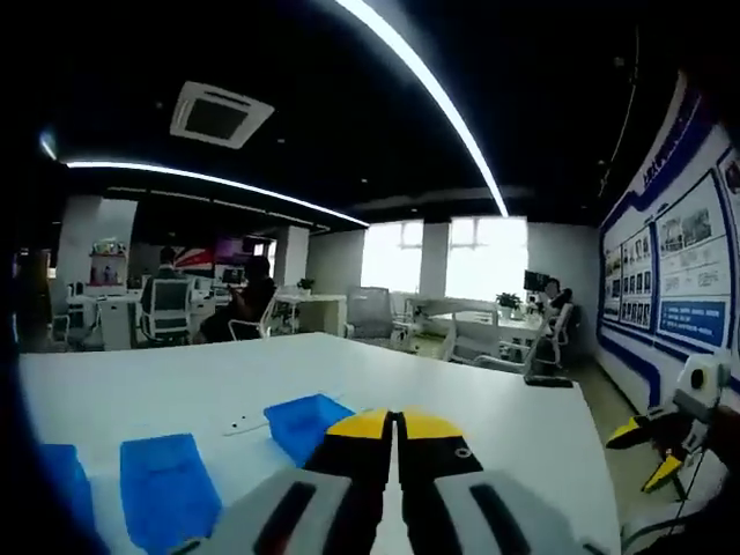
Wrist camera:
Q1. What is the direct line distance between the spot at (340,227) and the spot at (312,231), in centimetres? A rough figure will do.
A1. Straight line: 89 centimetres.

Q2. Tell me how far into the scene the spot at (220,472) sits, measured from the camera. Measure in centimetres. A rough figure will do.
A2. 21 centimetres from the camera.

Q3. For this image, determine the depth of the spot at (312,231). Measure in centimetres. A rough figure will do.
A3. Close to 604 centimetres.

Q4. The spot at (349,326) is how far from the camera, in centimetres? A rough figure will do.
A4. It's 188 centimetres away.

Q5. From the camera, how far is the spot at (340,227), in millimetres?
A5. 5700 millimetres from the camera.

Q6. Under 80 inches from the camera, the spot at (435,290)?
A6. no

